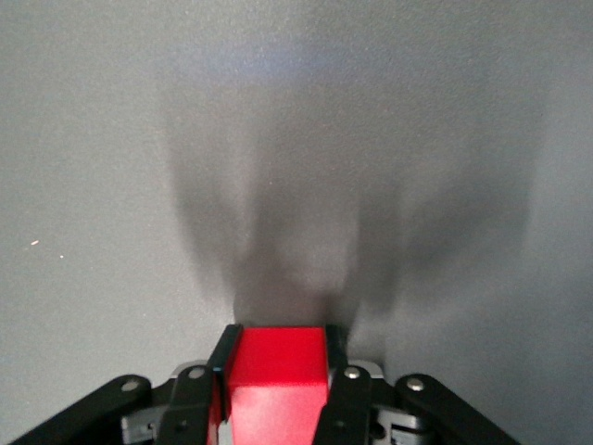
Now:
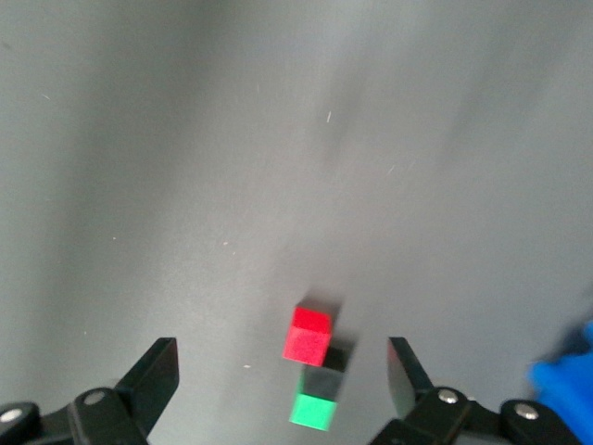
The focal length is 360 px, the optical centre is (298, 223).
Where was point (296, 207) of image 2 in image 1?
[123, 101]
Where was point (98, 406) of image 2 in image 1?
on the gripper
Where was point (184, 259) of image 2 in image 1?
out of view
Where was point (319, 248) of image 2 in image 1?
[217, 179]
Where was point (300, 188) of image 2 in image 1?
[111, 50]
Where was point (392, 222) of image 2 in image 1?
[356, 45]
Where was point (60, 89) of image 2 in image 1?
out of view
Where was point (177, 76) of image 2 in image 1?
out of view
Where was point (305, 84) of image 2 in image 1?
out of view
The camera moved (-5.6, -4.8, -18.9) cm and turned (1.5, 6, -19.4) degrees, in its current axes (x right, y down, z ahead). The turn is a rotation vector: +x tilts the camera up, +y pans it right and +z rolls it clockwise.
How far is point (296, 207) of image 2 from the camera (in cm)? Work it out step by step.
Match in image 1: (123, 101)
Lens distortion: small
With the camera's turn undone = (123, 101) rotated by (-1.5, -6, 19.4) degrees = (129, 46)
Shift in x = 129 − 296 = -167 px
Pixels from centre = 129 − 298 = -169 px
Depth = (focal length × move right − pixels from centre × move ahead) / shift = (360 × (-5.6) − (-169) × (-18.9)) / (-167) = (-2016 − 3194.1) / (-167) = -5210.1 / (-167) = 31.2 cm
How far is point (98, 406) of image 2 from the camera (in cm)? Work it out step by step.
Match in image 1: it moves with the camera, so can't triangulate
Estimated depth ≈ 10.2 cm
